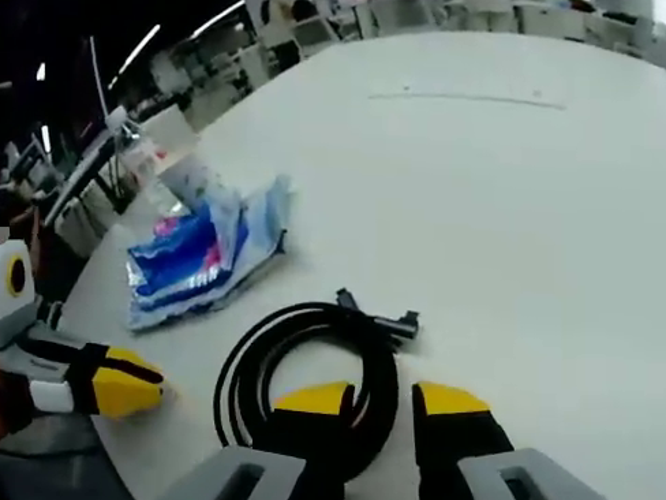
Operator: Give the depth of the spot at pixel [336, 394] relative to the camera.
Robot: 8.6 cm
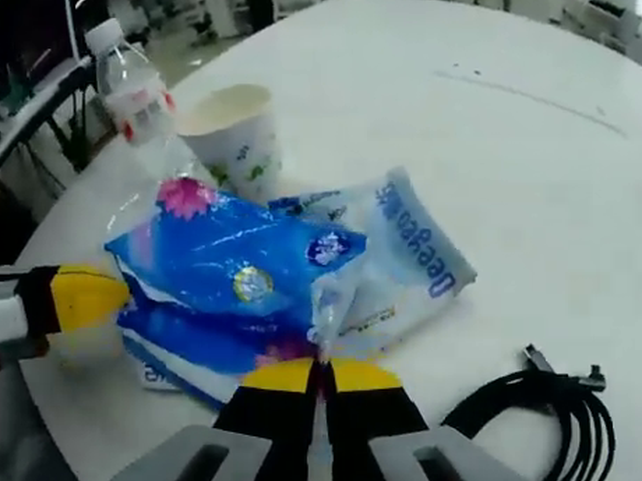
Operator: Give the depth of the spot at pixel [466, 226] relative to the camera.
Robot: 19.3 cm
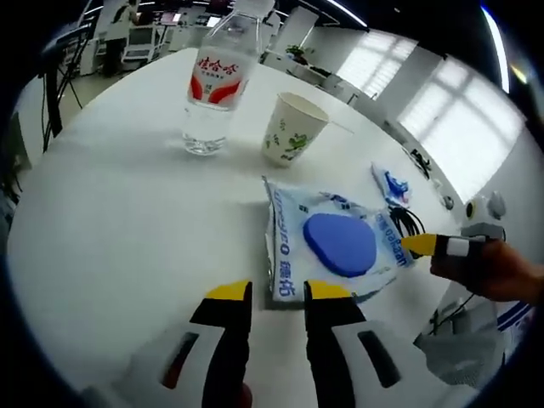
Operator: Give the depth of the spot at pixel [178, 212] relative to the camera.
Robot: 13.4 cm
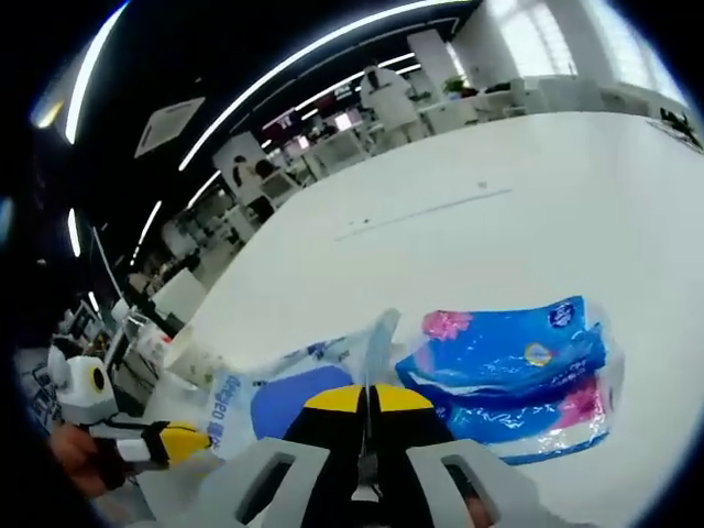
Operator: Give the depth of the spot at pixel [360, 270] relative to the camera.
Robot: 29.9 cm
